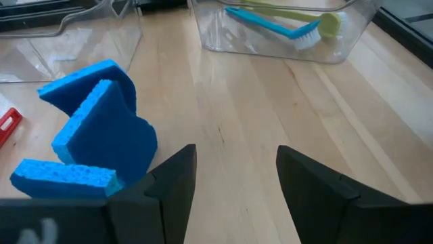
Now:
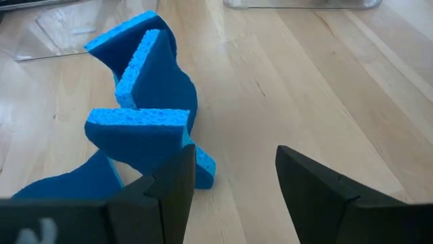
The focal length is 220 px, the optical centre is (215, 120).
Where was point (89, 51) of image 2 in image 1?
[40, 96]
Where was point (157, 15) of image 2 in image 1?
[114, 65]
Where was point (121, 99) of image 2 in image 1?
[57, 149]
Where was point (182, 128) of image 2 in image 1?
[104, 189]
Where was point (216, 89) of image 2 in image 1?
[178, 131]
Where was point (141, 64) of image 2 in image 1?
[85, 115]
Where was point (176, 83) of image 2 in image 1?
[130, 128]
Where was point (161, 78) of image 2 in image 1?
[109, 126]
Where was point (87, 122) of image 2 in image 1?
[14, 174]
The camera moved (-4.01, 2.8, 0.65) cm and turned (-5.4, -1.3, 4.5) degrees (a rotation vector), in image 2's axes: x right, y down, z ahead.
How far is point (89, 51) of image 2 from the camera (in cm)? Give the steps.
In image 1: (40, 96)
Lens distortion: small
Without the rotation = (40, 96) rotated by (5.4, 1.3, -4.5) degrees = (44, 89)
Parallax in x = 44 - 89 = -45 px
Pixels from centre = 44 - 215 = -171 px
Depth = (focal length · move right - pixels from centre · move ahead) / parallax = (220 · (-4.01) - (-171) · 0.65) / (-45) = (-882.2 - (-111.15)) / (-45) = -771.05 / (-45) = 17.1 cm
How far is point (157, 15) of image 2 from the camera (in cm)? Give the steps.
In image 1: (114, 65)
Lens distortion: small
Without the rotation = (114, 65) rotated by (5.4, 1.3, -4.5) degrees = (113, 51)
Parallax in x = 113 - 157 = -44 px
Pixels from centre = 113 - 215 = -102 px
Depth = (focal length · move right - pixels from centre · move ahead) / parallax = (220 · (-4.01) - (-102) · 0.65) / (-44) = (-882.2 - (-66.3)) / (-44) = -815.9 / (-44) = 18.5 cm
